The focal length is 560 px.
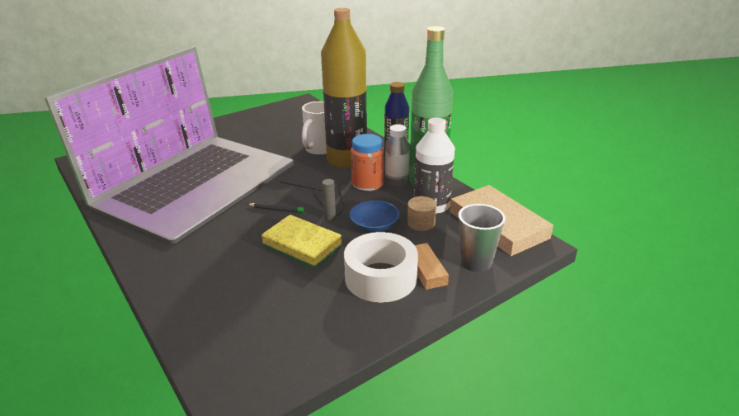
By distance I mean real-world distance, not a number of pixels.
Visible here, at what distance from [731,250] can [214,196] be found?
1832 mm

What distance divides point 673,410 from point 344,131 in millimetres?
1098

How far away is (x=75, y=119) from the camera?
39.20 inches

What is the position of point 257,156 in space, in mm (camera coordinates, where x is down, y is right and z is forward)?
(-110, -239, 1205)

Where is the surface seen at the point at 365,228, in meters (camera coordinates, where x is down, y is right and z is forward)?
(0.034, -0.006, 0.956)

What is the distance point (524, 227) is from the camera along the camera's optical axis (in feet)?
3.087

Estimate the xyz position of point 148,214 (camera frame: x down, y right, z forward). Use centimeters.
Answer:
(1.1, -40.0, 101.8)

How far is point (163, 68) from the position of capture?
3.711ft

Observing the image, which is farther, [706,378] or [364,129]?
[706,378]

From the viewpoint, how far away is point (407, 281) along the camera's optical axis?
0.832m

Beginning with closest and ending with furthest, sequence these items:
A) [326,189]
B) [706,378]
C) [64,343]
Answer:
[326,189]
[706,378]
[64,343]

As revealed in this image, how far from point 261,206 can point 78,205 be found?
13.97 inches

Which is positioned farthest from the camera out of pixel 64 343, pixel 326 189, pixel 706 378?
pixel 64 343

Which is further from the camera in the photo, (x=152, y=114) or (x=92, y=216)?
(x=152, y=114)

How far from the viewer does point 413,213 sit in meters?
0.974

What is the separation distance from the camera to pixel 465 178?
7.994 feet

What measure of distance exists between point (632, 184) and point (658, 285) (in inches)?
26.38

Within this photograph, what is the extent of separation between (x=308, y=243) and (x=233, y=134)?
52.4 centimetres

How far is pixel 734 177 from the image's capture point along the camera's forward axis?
2420 millimetres

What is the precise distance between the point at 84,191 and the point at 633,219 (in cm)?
190.2

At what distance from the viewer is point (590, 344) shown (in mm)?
1620

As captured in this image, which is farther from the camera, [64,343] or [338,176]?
[64,343]

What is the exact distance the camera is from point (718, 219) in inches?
84.66
